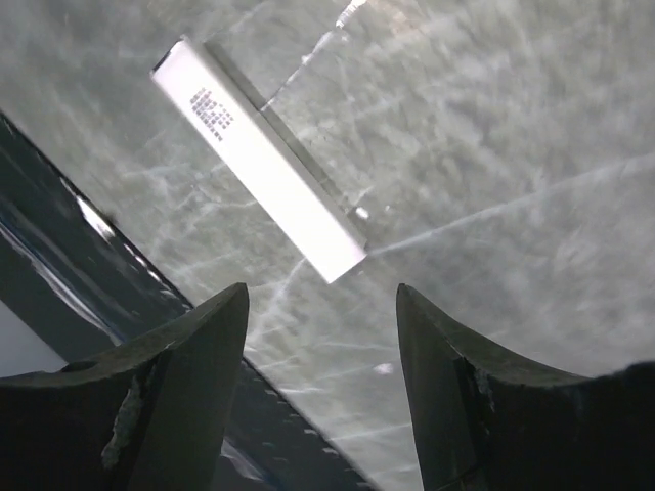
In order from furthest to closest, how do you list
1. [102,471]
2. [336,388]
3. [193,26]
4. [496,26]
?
[336,388]
[193,26]
[496,26]
[102,471]

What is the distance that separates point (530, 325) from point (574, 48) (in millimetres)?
154

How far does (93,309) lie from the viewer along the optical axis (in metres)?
0.29

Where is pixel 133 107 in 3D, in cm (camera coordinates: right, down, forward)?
(-12.6, -8.5, 25.1)

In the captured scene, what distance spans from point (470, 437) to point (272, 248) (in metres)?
0.21

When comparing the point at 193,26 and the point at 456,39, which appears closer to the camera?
the point at 456,39

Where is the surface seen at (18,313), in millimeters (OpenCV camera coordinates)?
(-245, 54, 309)

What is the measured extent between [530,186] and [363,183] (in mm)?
93

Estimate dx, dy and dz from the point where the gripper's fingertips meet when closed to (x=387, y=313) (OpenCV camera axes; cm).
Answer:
(3.9, 2.6, 10.8)

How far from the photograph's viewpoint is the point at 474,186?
227mm

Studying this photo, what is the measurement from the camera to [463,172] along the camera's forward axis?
8.89 inches

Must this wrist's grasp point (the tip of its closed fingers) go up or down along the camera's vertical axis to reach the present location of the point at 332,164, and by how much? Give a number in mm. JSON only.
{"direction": "up", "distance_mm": 65}

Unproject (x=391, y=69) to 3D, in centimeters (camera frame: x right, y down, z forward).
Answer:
(3.1, -9.5, 21.8)

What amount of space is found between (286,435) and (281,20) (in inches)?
10.88

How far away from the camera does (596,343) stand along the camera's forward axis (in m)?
0.24

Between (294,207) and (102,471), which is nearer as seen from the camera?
(102,471)

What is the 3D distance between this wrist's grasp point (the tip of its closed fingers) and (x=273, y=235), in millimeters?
115

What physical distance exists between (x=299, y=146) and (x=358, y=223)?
5.8cm

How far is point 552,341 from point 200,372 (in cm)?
22.2

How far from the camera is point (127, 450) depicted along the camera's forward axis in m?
0.07

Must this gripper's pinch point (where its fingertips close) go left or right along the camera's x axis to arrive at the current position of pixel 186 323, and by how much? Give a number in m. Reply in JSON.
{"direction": "left", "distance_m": 0.033}

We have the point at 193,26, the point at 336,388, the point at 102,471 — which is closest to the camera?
the point at 102,471

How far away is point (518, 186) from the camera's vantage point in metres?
0.22

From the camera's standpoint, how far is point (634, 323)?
0.23 m

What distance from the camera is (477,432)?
62 millimetres

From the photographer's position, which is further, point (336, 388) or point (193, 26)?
point (336, 388)

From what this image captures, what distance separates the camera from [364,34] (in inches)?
8.48
